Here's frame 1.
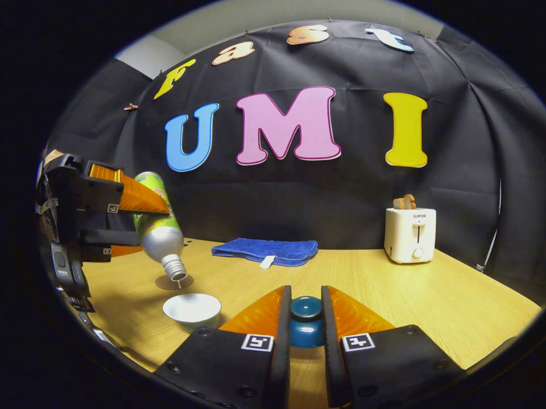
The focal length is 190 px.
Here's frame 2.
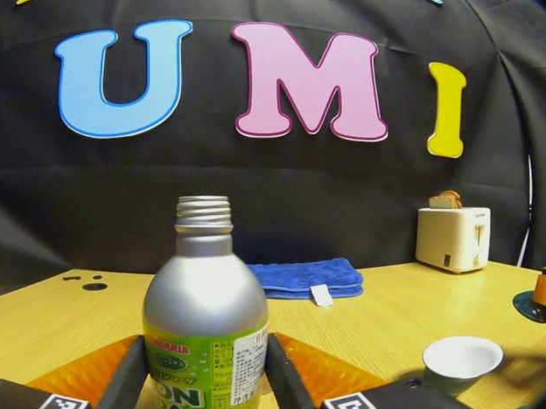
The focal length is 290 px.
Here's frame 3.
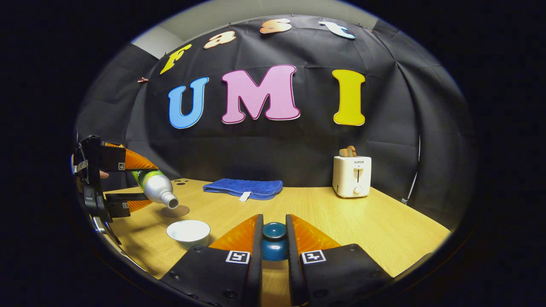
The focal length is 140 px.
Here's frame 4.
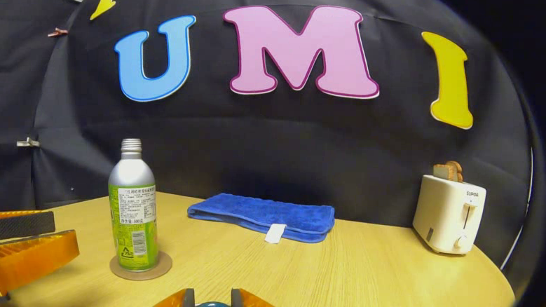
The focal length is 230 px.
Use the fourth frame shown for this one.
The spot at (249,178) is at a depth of 66.5 cm.
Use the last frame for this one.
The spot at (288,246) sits 42.0 cm from the camera.
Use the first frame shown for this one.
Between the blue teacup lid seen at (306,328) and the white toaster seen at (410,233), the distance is 39.8 cm.
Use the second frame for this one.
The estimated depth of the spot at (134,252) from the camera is 56.6 cm.
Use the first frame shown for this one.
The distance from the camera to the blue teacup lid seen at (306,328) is 8.9 cm.
